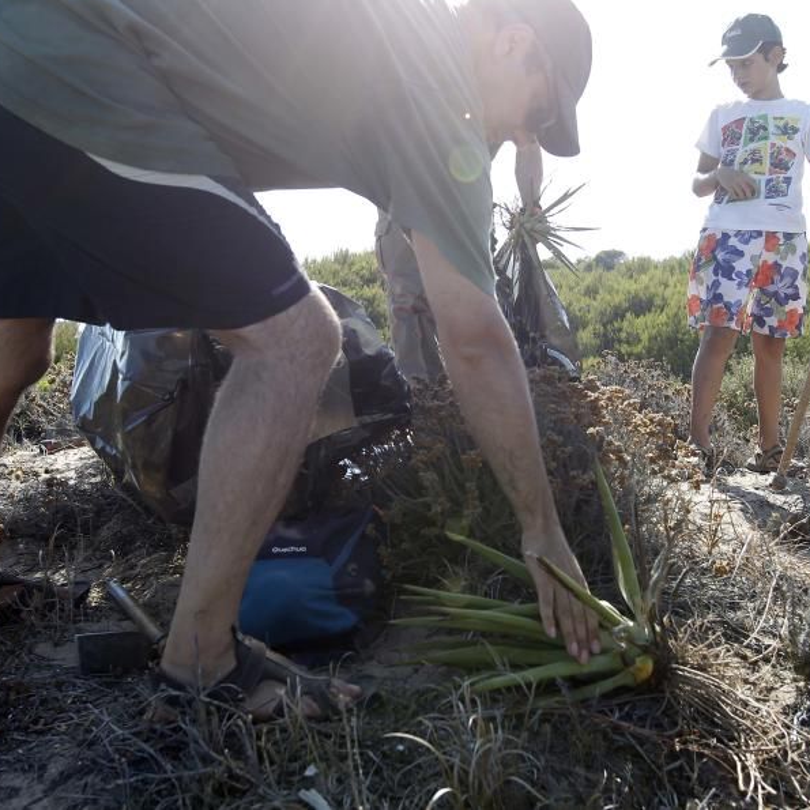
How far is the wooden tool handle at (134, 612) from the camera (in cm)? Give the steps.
Opposite edges: (106, 580), (160, 642)
Actual size ≈ 19.6 cm
Apparent size = √((160 - 106)² + (642 - 580)²) = 82 px
Focal length ≈ 930 px
Depth = focal length × actual size / apparent size = 930 × 19.6 / 82 = 222.3 cm
